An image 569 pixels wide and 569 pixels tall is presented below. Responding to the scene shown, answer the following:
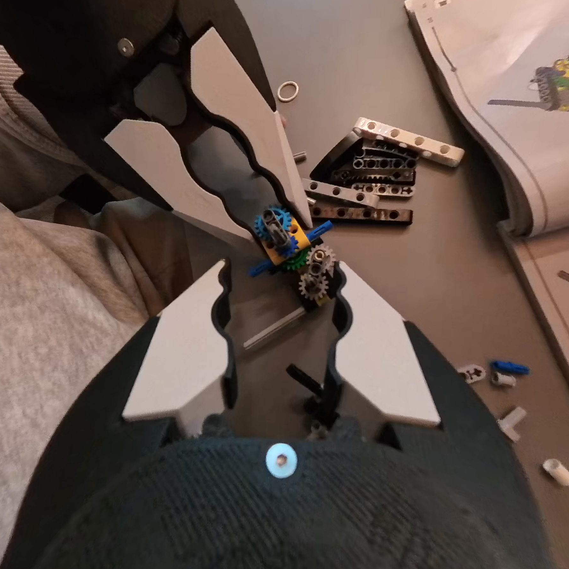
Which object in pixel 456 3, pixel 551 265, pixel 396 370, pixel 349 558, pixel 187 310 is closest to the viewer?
pixel 349 558

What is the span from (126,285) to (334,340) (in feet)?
0.592

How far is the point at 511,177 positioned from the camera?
0.132 m

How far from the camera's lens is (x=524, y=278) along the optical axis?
0.144m

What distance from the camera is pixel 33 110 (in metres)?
0.176

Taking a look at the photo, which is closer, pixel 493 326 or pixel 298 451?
pixel 298 451

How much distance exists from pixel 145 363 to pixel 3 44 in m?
0.133

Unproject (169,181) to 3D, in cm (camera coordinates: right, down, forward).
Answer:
(-5.7, -5.1, 12.7)

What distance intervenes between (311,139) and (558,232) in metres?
0.159

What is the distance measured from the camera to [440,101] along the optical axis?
0.170 meters

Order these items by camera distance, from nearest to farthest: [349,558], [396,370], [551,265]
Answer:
[349,558]
[396,370]
[551,265]

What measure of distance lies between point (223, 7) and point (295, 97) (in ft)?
0.320

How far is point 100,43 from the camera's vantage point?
0.331 feet

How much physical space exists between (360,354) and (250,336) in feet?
0.366

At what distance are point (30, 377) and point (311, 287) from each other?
169mm

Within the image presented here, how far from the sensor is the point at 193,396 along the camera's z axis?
0.214 feet

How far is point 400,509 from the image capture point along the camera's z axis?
0.144 feet

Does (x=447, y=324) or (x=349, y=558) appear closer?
(x=349, y=558)

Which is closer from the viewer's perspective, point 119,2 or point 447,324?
point 119,2

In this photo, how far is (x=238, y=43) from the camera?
11.3 centimetres

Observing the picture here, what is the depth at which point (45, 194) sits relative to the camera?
0.254m

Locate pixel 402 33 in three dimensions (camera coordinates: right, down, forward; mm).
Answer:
(84, -179, 183)

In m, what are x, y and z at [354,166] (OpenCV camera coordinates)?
(0.046, -0.078, 0.170)
